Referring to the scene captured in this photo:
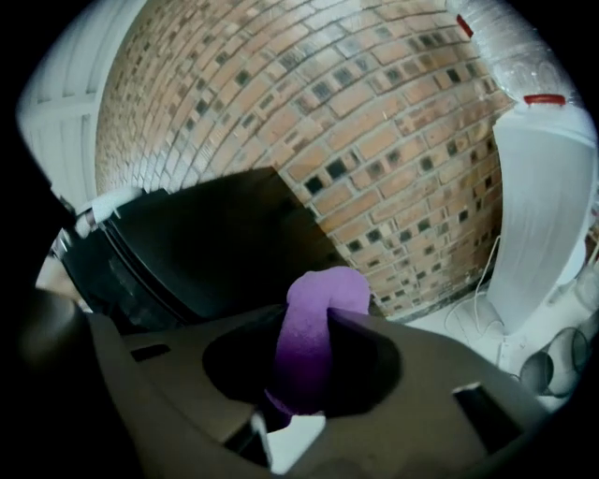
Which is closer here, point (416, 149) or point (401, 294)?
point (416, 149)

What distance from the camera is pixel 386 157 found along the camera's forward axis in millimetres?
305

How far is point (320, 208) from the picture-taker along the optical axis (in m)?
0.41

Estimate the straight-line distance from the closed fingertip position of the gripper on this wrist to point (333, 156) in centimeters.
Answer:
35.6

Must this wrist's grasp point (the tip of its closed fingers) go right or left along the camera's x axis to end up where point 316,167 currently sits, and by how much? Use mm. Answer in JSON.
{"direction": "right", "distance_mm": 50}

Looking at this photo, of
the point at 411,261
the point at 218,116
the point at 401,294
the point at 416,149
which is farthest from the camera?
the point at 401,294

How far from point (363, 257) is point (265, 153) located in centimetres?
46.4

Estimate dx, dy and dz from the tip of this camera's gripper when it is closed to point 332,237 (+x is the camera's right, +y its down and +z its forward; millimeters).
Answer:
(113, -50, 352)

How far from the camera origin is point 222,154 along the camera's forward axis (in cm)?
36.7

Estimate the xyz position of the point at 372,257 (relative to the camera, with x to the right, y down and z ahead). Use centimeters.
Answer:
(26.1, 7.8, 47.4)

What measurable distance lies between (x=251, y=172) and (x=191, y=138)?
0.34 meters

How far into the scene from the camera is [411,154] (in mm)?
285

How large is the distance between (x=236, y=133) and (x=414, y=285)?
0.88 metres

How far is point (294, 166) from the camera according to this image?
14.28 inches

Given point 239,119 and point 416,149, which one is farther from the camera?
point 239,119

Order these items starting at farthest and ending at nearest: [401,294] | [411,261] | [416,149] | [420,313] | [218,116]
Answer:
[420,313], [401,294], [411,261], [218,116], [416,149]

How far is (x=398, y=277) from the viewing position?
0.50 m

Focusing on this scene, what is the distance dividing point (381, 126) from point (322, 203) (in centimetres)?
26.0

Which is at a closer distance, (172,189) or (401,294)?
(172,189)

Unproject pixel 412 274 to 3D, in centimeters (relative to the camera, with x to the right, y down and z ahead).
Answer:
(46.1, 15.8, 48.3)

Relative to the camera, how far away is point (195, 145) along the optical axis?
0.36 m

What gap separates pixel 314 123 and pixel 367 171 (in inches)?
7.23

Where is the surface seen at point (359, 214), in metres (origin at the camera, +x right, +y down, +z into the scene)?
(0.178, -0.065, 0.402)

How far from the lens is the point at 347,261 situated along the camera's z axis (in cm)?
50.1

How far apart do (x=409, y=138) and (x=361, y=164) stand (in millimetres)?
149

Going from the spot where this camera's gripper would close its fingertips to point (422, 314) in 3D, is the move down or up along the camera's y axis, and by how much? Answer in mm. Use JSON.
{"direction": "down", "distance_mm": 412}

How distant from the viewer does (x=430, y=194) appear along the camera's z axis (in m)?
0.32
